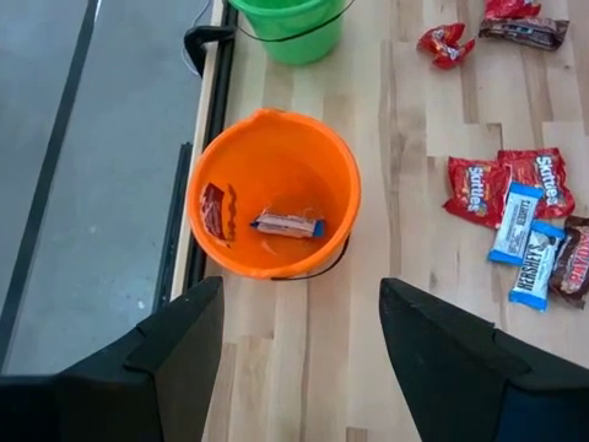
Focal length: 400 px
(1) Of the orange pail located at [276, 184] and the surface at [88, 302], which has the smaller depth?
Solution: Of the orange pail located at [276, 184] and the surface at [88, 302], nearest the camera position is the orange pail located at [276, 184].
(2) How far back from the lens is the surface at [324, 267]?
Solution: The camera is separated from the surface at [324, 267] by 48.8 cm.
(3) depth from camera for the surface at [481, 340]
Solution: The scene depth at the surface at [481, 340] is 7.3 cm.
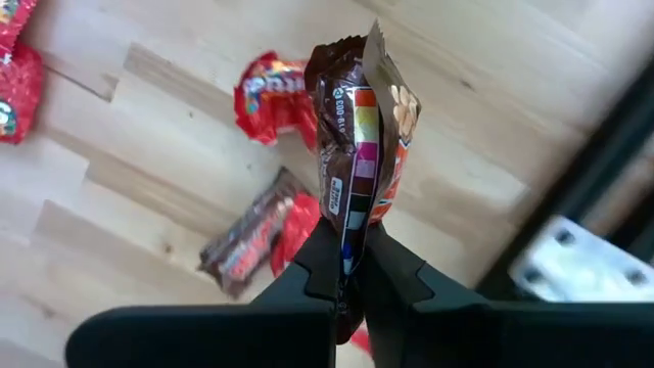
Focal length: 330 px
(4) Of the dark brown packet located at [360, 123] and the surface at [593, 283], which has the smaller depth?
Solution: Of the dark brown packet located at [360, 123] and the surface at [593, 283], nearest the camera position is the dark brown packet located at [360, 123].
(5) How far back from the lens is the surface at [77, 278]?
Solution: The camera is separated from the surface at [77, 278] by 25.3 cm.
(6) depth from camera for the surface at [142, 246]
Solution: The scene depth at the surface at [142, 246] is 24.4 cm.
